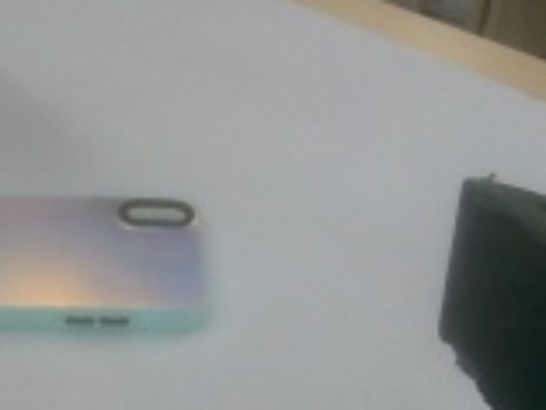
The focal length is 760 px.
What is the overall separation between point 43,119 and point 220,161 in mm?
103

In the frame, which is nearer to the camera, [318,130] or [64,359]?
[64,359]

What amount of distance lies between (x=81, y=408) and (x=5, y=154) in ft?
0.55

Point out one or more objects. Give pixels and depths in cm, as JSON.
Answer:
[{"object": "case", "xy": [53, 258], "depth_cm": 30.9}]

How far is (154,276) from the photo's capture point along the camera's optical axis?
310 millimetres

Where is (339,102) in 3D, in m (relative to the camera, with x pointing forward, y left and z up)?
(0.446, -0.035, 0.059)

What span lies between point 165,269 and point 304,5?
30.8 cm

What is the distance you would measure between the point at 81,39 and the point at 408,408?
1.070ft

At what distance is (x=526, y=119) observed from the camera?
45.0 centimetres

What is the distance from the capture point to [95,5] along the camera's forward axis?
533 millimetres

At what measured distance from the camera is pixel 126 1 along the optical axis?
54.5 cm

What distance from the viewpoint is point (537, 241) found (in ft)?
0.31

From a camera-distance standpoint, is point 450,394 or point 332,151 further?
point 332,151

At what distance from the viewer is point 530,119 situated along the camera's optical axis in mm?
450

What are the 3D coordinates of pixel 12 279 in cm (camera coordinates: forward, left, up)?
(29.6, 10.6, -3.1)

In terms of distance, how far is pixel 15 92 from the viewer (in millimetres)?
421

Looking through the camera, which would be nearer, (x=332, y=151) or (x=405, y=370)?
(x=405, y=370)

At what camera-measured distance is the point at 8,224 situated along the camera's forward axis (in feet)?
1.06
